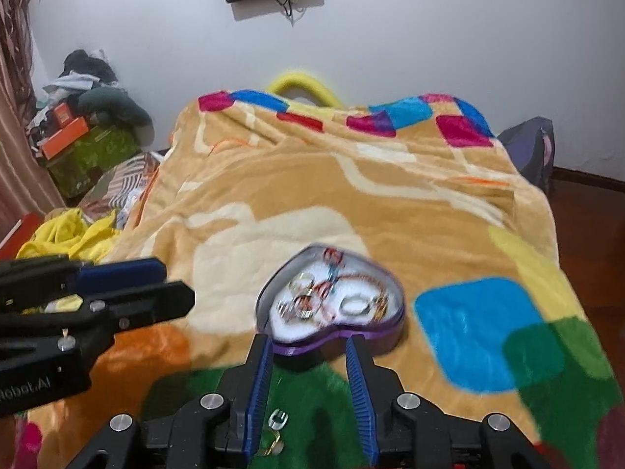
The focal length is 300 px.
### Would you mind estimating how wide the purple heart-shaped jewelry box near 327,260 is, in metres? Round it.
0.10 metres

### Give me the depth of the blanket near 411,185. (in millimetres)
334 millimetres

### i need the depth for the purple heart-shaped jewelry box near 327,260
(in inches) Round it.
10 inches

